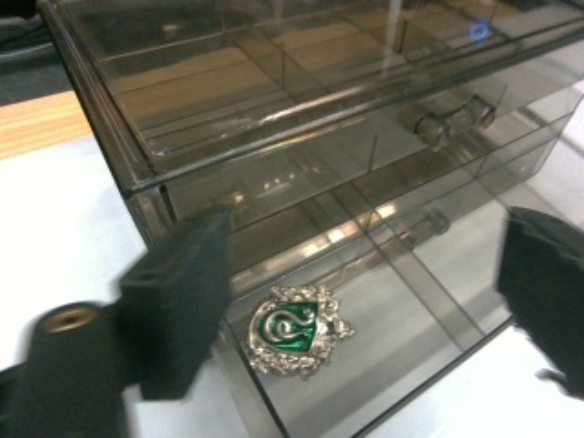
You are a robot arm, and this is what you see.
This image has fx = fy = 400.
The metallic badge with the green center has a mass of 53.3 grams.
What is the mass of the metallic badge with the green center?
The mass of the metallic badge is 53.3 grams.
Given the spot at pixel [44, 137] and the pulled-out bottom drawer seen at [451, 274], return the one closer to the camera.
pulled-out bottom drawer seen at [451, 274]
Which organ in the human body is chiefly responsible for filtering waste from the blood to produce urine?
The kidney is chiefly responsible for filtering waste from the blood to produce urine.
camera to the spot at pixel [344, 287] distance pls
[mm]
199
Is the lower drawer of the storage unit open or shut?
The lower drawer is open.
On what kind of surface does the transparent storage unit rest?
A white, flat surface
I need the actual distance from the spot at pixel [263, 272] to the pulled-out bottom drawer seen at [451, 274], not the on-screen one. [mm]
99
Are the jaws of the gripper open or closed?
The jaws of the gripper are open.
